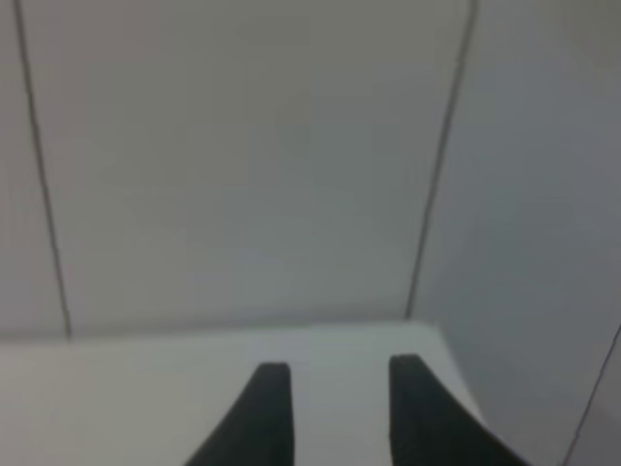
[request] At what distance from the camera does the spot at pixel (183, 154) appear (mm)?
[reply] 523 millimeters
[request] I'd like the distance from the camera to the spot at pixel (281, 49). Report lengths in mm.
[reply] 483 millimeters
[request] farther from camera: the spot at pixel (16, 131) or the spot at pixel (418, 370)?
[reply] The spot at pixel (16, 131)
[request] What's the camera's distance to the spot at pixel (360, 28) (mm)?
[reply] 483 millimeters
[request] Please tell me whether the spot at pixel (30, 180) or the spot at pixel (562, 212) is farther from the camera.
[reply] The spot at pixel (562, 212)
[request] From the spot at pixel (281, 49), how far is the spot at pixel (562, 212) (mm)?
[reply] 330 millimeters
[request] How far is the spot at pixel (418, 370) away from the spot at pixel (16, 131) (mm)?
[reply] 480 millimeters
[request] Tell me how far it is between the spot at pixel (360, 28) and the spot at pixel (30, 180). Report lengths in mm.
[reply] 310 millimeters
